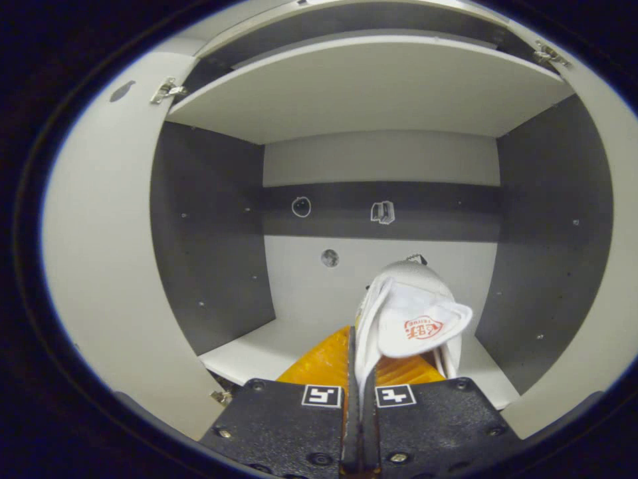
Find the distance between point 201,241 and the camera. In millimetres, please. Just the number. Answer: 311
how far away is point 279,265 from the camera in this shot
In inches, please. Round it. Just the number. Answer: 19
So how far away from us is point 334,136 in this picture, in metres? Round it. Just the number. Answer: 0.39
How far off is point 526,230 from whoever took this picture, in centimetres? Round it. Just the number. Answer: 19
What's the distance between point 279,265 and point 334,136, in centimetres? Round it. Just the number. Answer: 34
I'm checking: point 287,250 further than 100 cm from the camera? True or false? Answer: false
